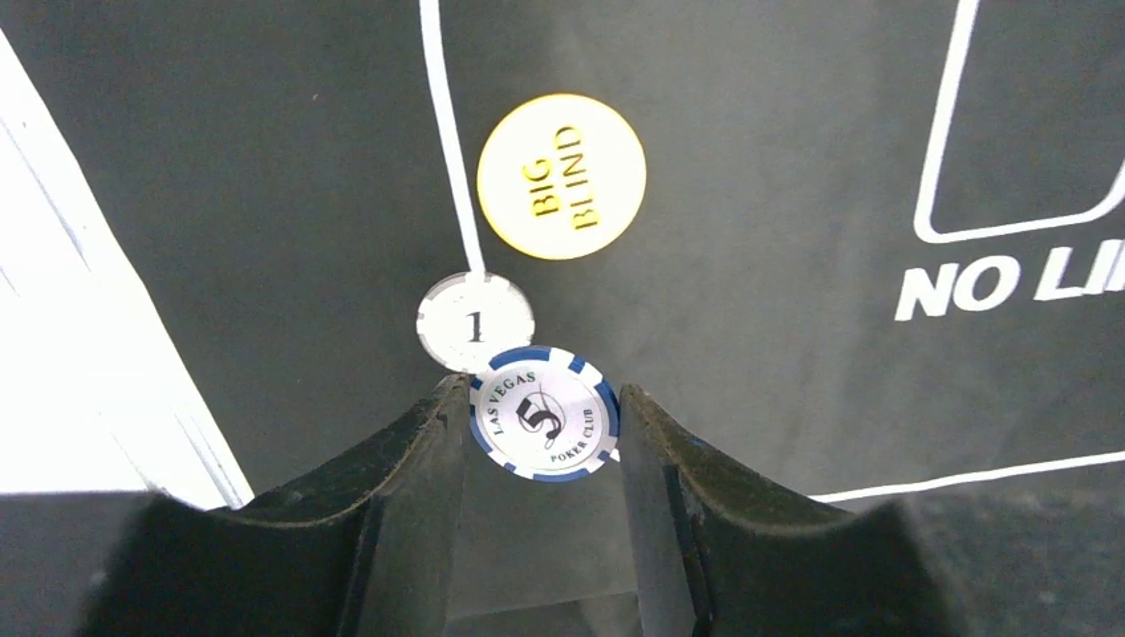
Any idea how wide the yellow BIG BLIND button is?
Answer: 5.1 cm
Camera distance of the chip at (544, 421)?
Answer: 14.7 cm
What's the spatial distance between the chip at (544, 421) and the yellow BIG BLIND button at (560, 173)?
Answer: 7.4 cm
